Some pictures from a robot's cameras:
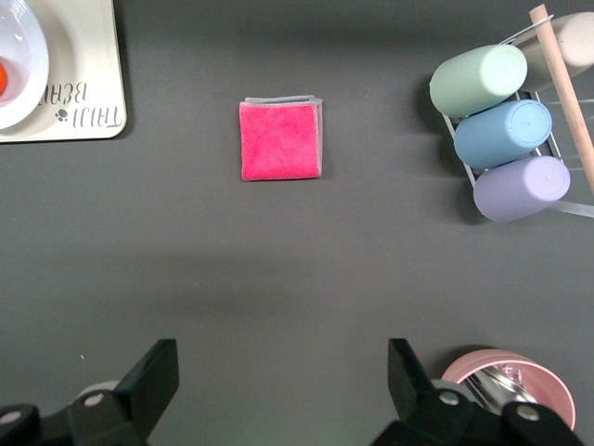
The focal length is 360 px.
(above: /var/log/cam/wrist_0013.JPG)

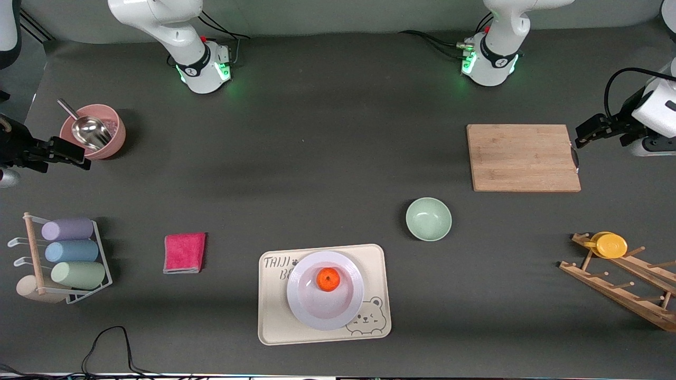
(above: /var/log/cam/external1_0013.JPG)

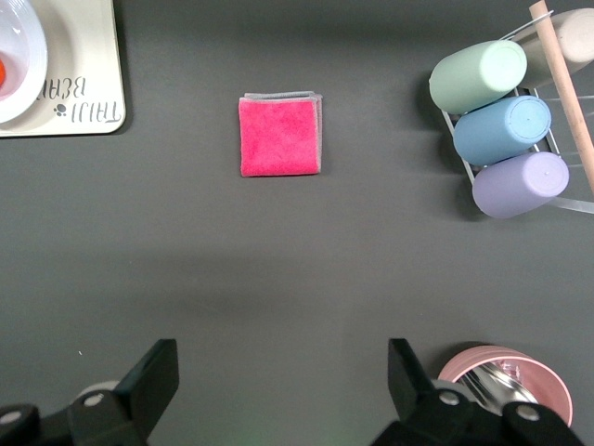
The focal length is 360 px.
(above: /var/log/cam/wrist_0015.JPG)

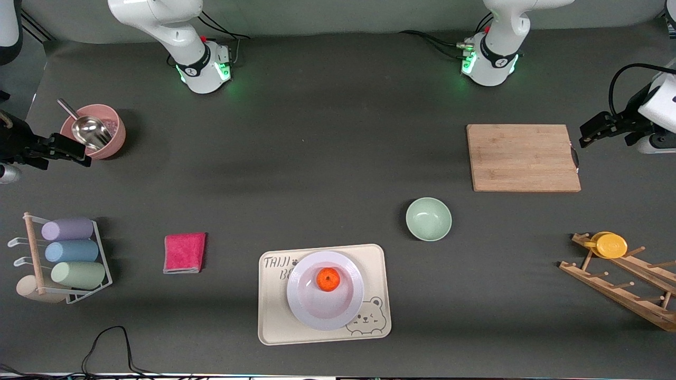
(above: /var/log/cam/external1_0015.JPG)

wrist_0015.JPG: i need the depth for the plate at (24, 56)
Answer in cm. That's 54.1 centimetres.
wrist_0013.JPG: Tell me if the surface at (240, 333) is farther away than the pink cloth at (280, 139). yes
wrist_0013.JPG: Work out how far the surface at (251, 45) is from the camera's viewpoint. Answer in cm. It's roughly 52.8 centimetres from the lens.
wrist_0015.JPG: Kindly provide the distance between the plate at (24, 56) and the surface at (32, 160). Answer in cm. Just about 15.6 centimetres.
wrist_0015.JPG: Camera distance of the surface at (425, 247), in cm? It's roughly 57.1 centimetres from the lens.
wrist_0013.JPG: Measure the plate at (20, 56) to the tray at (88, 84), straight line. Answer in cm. Best guess: 10.7 centimetres.
